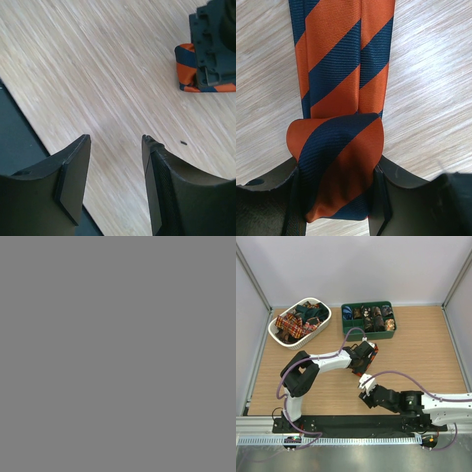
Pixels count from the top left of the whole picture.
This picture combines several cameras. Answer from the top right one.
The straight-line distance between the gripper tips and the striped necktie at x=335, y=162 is 51mm.
